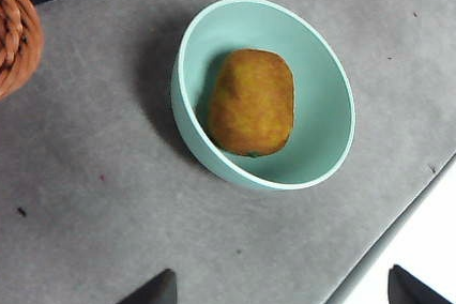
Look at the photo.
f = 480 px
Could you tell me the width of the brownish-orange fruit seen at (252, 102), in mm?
Maybe 52 millimetres.
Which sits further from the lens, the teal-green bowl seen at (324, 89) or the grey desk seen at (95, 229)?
The teal-green bowl is farther.
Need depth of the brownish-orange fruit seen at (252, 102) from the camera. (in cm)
Roughly 29.0 centimetres.
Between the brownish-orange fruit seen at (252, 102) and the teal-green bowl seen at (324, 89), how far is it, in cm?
Just about 6.6 centimetres.
